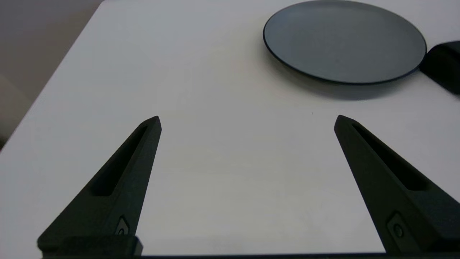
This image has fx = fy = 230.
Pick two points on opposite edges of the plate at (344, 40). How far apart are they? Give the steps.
True span ≈ 22.0 cm
Edge pixels: (263, 30), (426, 53)
Apparent span = √((426 − 263)² + (53 − 30)²) = 165 px
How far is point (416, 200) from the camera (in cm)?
7.1
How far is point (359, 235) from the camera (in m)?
0.19
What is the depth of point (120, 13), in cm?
47.9
